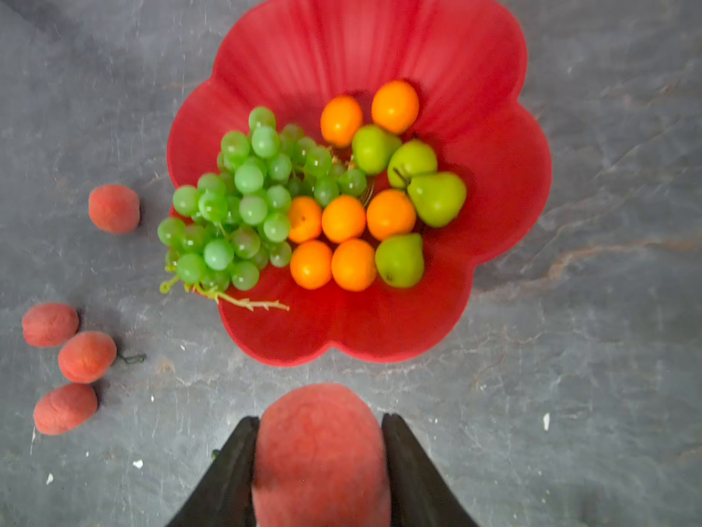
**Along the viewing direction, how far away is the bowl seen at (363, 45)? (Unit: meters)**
0.221 m.

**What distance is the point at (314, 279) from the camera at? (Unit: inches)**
8.1 in.

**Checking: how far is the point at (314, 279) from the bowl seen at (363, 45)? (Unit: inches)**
6.6 in.

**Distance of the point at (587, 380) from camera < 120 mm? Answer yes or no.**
No.

